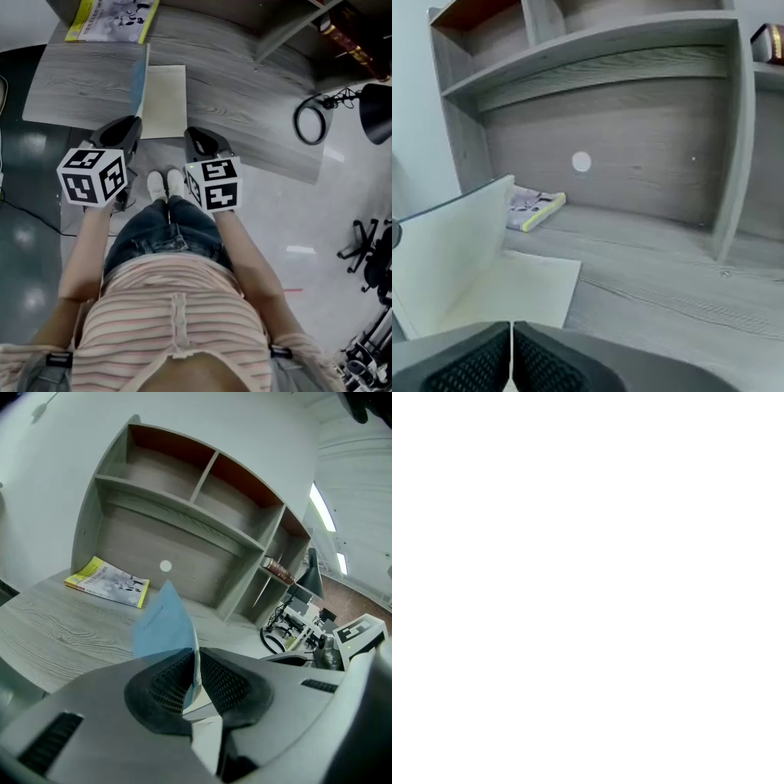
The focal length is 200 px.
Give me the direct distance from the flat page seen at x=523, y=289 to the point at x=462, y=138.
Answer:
0.483m
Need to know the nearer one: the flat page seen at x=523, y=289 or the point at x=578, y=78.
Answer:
the flat page seen at x=523, y=289
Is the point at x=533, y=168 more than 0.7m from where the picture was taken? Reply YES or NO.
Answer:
NO
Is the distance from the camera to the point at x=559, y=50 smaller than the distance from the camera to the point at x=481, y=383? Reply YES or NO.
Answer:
NO
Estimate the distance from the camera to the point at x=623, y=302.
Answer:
0.243m
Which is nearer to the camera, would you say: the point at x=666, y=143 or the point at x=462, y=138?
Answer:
the point at x=666, y=143
